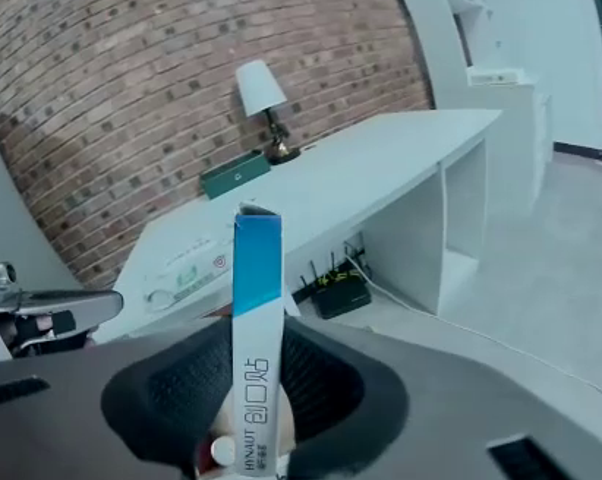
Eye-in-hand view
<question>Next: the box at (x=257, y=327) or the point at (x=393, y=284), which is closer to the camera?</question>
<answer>The box at (x=257, y=327)</answer>
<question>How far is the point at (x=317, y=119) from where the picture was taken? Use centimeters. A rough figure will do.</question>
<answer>103 centimeters</answer>
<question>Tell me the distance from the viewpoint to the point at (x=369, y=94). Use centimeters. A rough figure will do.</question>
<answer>112 centimeters</answer>
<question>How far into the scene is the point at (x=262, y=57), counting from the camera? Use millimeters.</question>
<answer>782 millimeters</answer>
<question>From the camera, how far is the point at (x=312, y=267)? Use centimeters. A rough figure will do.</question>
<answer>133 centimeters</answer>
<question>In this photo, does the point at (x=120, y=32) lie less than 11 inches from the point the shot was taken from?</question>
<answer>No</answer>
